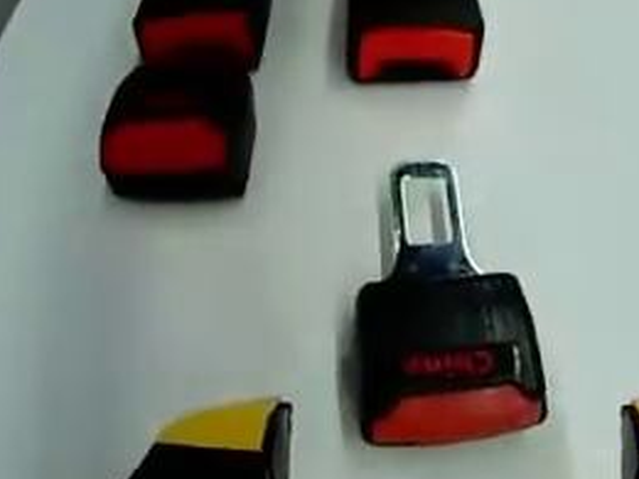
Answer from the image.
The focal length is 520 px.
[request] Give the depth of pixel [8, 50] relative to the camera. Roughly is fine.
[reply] I'd say 23 cm.
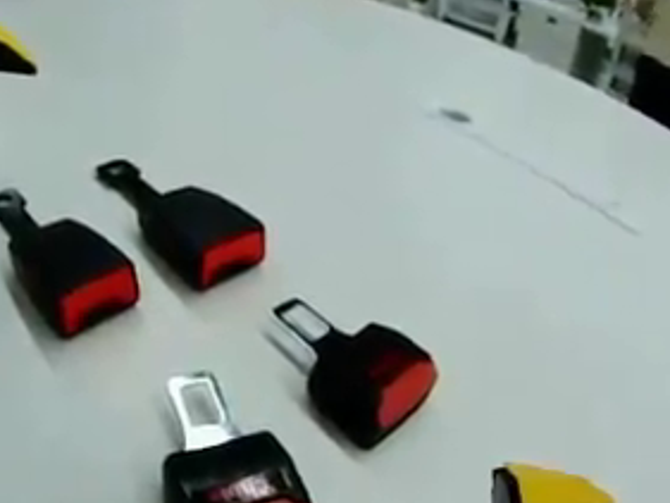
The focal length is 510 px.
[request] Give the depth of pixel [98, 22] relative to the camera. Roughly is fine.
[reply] I'd say 73 cm.
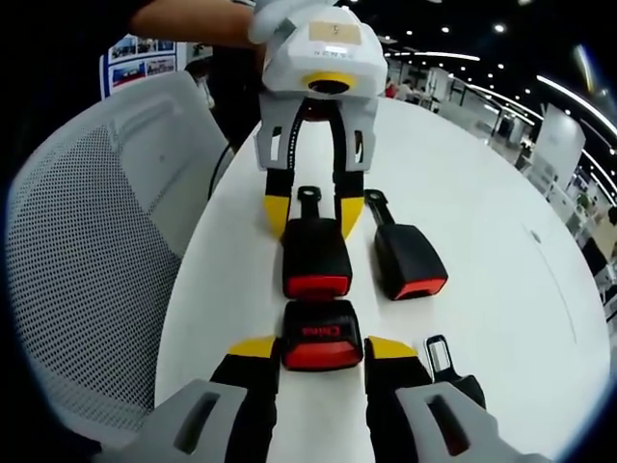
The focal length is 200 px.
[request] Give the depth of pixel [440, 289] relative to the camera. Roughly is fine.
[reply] I'd say 15 cm.
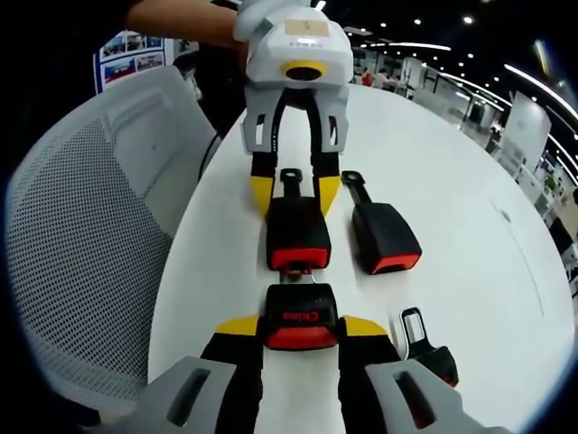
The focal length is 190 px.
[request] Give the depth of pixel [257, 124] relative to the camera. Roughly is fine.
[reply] I'd say 16 cm.
